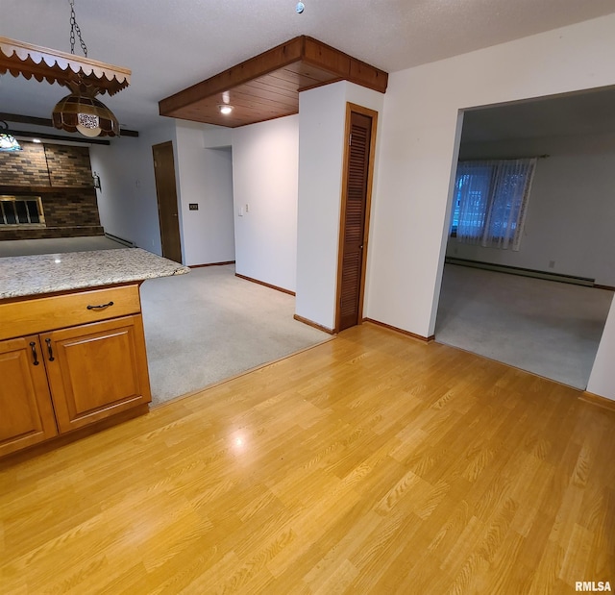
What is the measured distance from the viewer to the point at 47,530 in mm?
1396

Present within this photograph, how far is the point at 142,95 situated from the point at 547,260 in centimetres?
693

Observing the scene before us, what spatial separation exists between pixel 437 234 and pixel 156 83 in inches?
131

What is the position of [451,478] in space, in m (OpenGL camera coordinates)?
(0.73, -0.92, -1.70)

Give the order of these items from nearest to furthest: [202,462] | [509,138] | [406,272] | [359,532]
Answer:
[359,532]
[202,462]
[406,272]
[509,138]

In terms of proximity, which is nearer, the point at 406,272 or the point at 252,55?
the point at 252,55

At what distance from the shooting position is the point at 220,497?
1568 millimetres

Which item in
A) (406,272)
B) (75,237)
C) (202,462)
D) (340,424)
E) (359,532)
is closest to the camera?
(359,532)

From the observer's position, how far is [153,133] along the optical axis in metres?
6.04

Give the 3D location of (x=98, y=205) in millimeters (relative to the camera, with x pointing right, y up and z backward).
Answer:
(-5895, 2602, -9430)

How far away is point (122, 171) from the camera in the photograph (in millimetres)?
7461

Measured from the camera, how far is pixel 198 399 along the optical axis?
2312 mm

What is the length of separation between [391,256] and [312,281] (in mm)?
856

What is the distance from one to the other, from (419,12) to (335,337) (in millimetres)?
2571

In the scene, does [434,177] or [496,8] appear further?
[434,177]

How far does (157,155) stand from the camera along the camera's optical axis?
6.05 m

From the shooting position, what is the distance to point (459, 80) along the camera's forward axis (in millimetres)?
2688

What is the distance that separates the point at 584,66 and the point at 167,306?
4.36 m

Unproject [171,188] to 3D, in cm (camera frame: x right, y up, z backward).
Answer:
(-238, 190, -584)

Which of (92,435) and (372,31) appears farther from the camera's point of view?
(372,31)

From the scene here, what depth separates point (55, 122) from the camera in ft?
6.08

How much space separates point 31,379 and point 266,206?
375 cm

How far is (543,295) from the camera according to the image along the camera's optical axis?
200 inches
